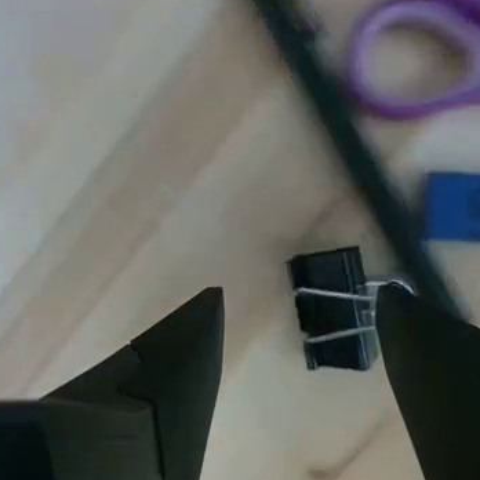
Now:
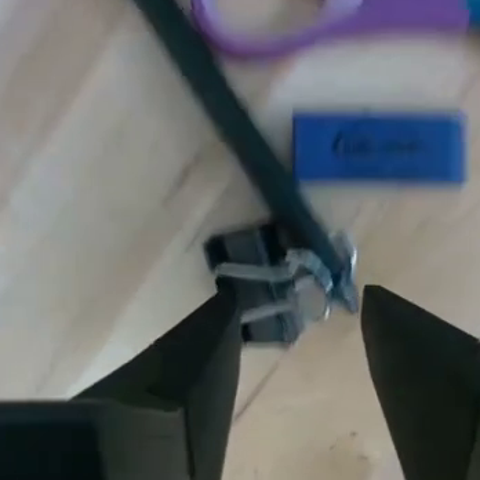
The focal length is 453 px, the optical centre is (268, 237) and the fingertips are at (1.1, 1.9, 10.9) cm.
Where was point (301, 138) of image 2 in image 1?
[435, 194]
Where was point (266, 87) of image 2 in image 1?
[405, 145]
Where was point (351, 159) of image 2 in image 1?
out of view
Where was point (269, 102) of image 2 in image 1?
[406, 159]
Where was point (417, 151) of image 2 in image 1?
out of view
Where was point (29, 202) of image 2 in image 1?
[173, 233]
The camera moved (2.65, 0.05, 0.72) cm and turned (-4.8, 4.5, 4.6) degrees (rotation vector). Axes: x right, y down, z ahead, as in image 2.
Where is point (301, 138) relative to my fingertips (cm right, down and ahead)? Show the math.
Same point in image 1: (435, 194)
Lens distortion: small
Corrected for the turn = (435, 194) rotated by (4.8, -4.5, -4.6) degrees = (392, 145)
Parallax in x = 392 - 301 = 91 px
Pixels from centre = 392 - 268 = 124 px
Depth = (focal length × move right - pixels from centre × move ahead) / parallax = (453 × 2.65 - 124 × 0.72) / 91 = (1200.45 - 89.28) / 91 = 1111.17 / 91 = 12.2 cm
Right of the camera = (x - centre x) × depth / focal length = (301 - 268) × 12.2 / 453 = 0.9 cm
Down from the camera = (y - centre y) × depth / focal length = (138 - 237) × 12.2 / 453 = -2.7 cm
From the fingertips = (right, down, depth) - fingertips = (0.9, -2.7, 12.2) - (1.1, 1.9, 10.9) = (-0.2, -4.6, 1.3) cm
Would the fingertips close on that exact spot? no
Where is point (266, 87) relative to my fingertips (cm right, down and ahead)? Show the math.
Same point in image 1: (405, 145)
Lens distortion: small
Corrected for the turn = (405, 145) rotated by (4.8, -4.5, -4.6) degrees = (360, 98)
Parallax in x = 360 - 266 = 94 px
Pixels from centre = 360 - 268 = 92 px
Depth = (focal length × move right - pixels from centre × move ahead) / parallax = (453 × 2.65 - 92 × 0.72) / 94 = (1200.45 - 66.24) / 94 = 1134.21 / 94 = 12.1 cm
Right of the camera = (x - centre x) × depth / focal length = (266 - 268) × 12.1 / 453 = -0.1 cm
Down from the camera = (y - centre y) × depth / focal length = (87 - 237) × 12.1 / 453 = -4.0 cm
From the fingertips = (right, down, depth) - fingertips = (-0.1, -4.0, 12.1) - (1.1, 1.9, 10.9) = (-1.2, -5.9, 1.2) cm
Would the fingertips close on that exact spot? no
